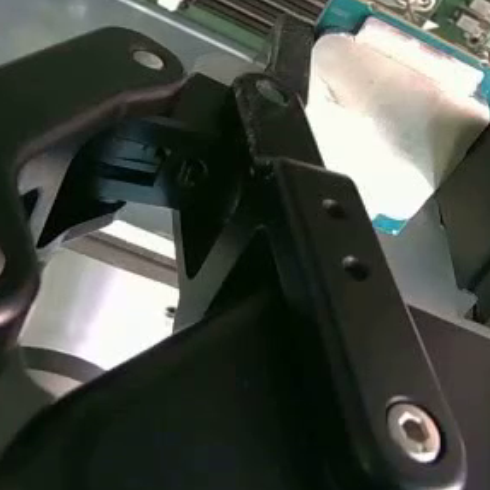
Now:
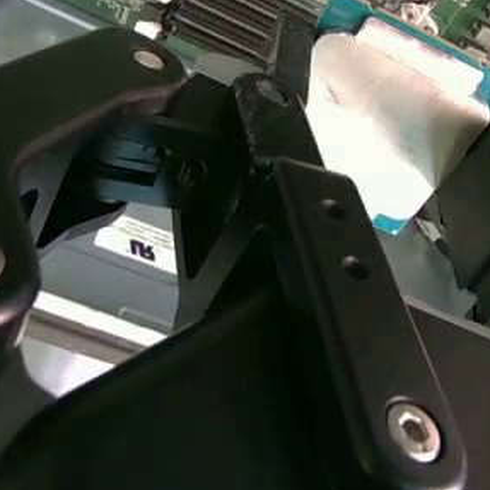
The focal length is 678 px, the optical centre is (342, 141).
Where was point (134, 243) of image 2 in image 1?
hidden
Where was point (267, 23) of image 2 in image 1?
out of view
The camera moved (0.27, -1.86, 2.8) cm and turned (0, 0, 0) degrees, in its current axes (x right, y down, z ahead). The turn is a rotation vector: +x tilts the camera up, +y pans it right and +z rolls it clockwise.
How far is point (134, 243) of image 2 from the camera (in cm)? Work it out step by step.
In image 1: hidden, so can't triangulate
Estimated depth ≈ 21.7 cm
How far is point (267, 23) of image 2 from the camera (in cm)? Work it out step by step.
In image 1: out of view, so can't triangulate
Estimated depth ≈ 29.1 cm
